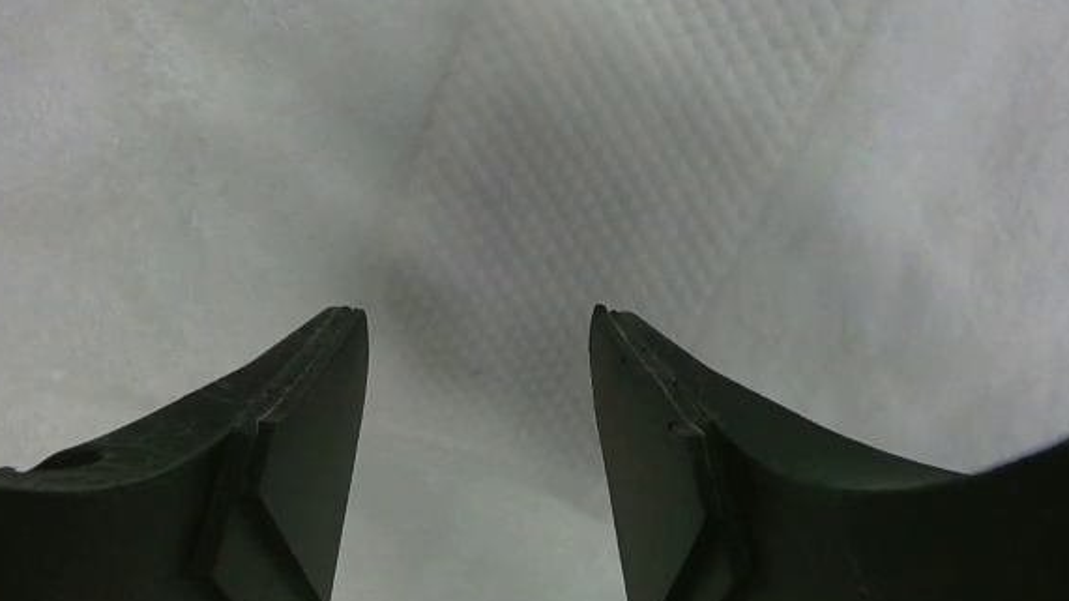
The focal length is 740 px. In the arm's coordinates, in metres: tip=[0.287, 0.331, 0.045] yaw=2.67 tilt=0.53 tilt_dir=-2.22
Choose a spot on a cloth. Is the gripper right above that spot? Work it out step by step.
Cloth: at (472, 57)
Spot straight below the gripper: (453, 258)
Offset right in the image ~ 0.005 m
Offset up in the image ~ 0.047 m
Image right, in the arm's axes = (cos(yaw), sin(yaw)) = (cos(2.67), sin(2.67)) = (-0.891, 0.454)
Image up, in the arm's axes = (-sin(yaw), cos(yaw)) = (-0.454, -0.891)
Move = offset right * image right + offset up * image up = 0.005 * (-0.891, 0.454) + 0.047 * (-0.454, -0.891) = (-0.026, -0.040) m
New position = tip + move = (0.287, 0.331) + (-0.026, -0.040) = (0.261, 0.291) m
Distance to move = sqrt((-0.026)**2 + (-0.040)**2) = 0.048 m
Lined up (within 0.02 m)? 0.048 >= 0.02, so no
